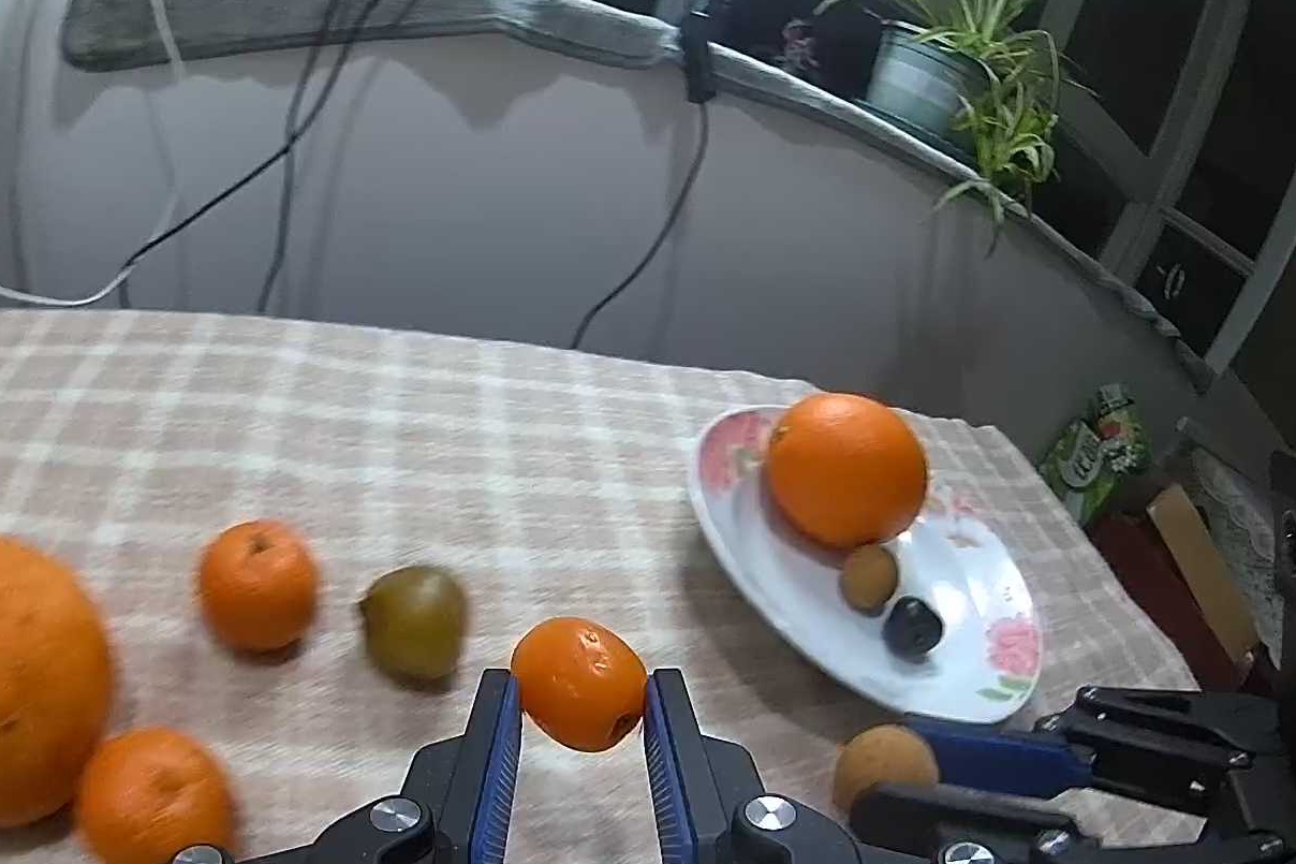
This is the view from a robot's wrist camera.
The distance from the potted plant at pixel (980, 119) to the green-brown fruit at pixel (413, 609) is 508 mm.
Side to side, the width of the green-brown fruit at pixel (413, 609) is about 30 mm.
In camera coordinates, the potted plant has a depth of 360 mm.
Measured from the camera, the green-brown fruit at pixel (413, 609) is 174 mm away.
